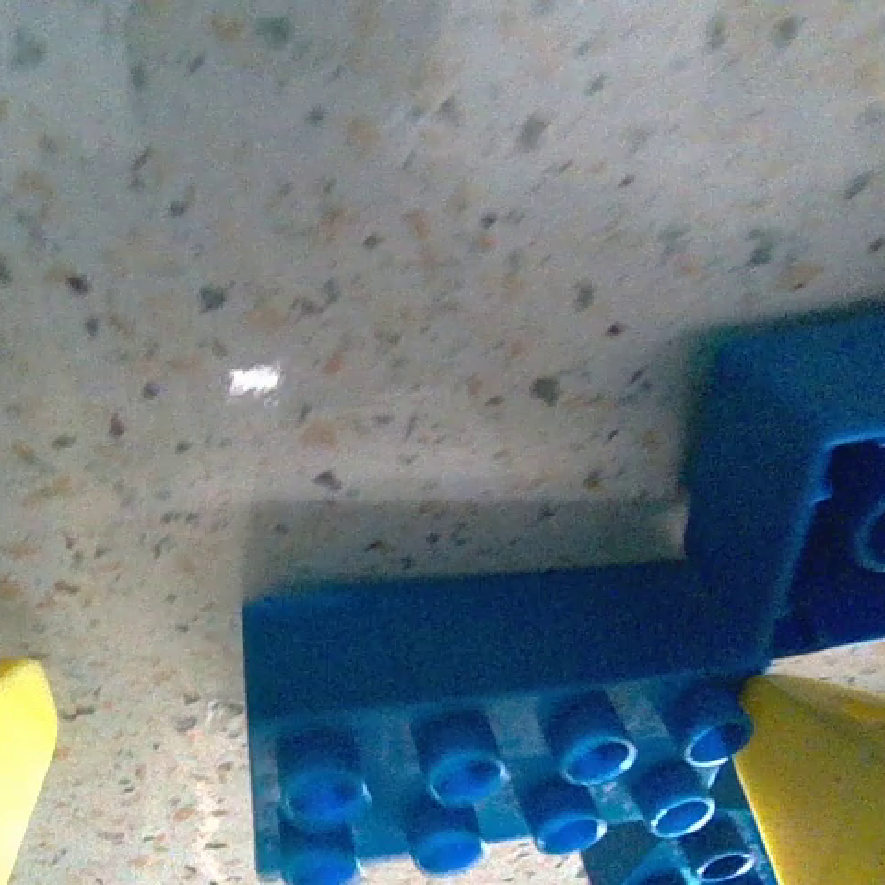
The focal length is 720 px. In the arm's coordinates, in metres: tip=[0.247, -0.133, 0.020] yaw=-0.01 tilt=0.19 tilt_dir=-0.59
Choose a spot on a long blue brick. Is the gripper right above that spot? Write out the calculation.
Long blue brick: at (493, 637)
Where the gripper would land: (391, 705)
Offset right in the picture ≈ 0.013 m
Offset up in the picture ≈ 0.010 m
Picture right, in the arm's axes = (cos(yaw), sin(yaw)) = (cos(-0.01), sin(-0.01)) = (1.000, -0.010)
Picture up, in the arm's axes = (-sin(yaw), cos(yaw)) = (0.010, 1.000)
Move = offset right × picture right + offset up × picture up = 0.013 × (1.000, -0.010) + 0.010 × (0.010, 1.000) = (0.013, 0.010) m
New position = tip + move = (0.247, -0.133) + (0.013, 0.010) = (0.260, -0.123) m
Distance to move = √(0.013² + 0.010²) = 0.016 m
Lined up (within 0.02 m)? 0.016 < 0.02, so yes
